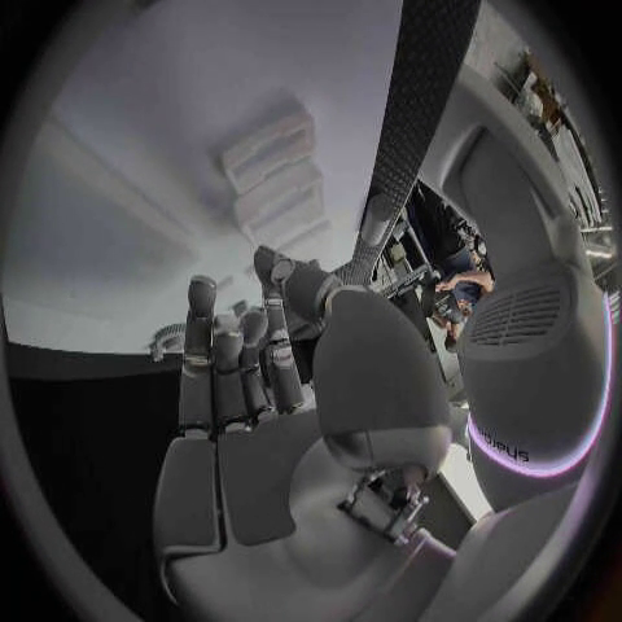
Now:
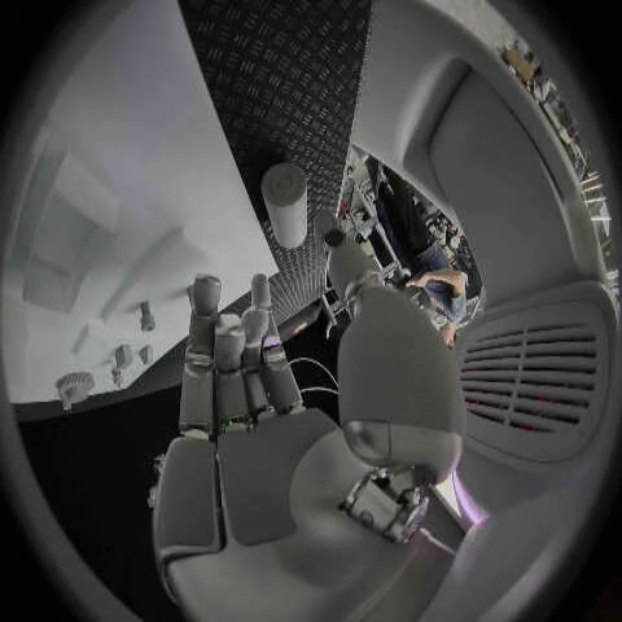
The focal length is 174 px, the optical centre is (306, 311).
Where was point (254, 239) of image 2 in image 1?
[351, 235]
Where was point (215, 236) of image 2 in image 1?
[337, 229]
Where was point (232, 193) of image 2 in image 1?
[357, 207]
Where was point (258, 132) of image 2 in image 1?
[378, 177]
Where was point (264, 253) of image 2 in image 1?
[351, 245]
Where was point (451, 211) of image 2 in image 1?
[474, 224]
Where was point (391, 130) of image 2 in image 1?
[436, 166]
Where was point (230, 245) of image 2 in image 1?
[339, 237]
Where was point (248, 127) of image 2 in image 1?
[375, 175]
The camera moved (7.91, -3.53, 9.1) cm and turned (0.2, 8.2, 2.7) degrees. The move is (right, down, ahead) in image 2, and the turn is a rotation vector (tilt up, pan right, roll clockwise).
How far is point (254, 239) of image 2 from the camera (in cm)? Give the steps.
In image 1: (351, 235)
Lens distortion: too large to triangulate
Depth by eye ≈ 16.2 cm
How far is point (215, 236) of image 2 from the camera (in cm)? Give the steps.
In image 1: (337, 229)
Lens distortion: too large to triangulate
Depth by eye ≈ 12.6 cm
